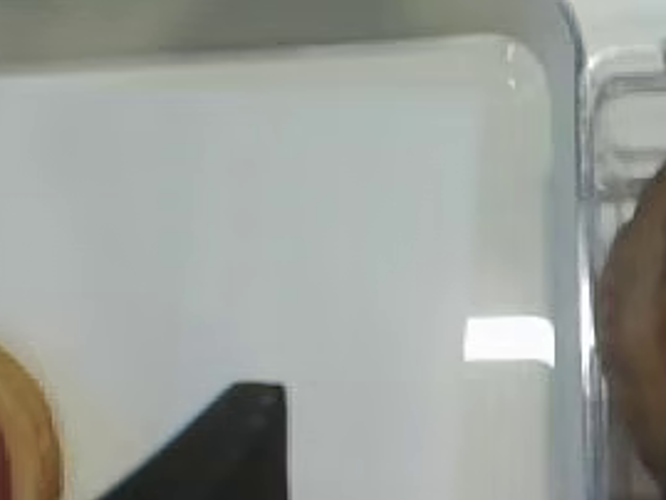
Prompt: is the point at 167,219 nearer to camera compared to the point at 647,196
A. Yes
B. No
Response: B

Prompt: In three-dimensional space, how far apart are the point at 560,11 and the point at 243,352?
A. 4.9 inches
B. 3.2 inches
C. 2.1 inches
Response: A

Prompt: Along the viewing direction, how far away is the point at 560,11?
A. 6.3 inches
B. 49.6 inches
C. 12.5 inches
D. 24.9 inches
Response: C

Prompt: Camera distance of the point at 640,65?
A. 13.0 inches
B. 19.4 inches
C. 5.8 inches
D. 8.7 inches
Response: A

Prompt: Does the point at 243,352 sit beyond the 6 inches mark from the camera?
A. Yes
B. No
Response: A

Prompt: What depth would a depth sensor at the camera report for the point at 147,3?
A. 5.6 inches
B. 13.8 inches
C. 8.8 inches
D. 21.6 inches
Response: B

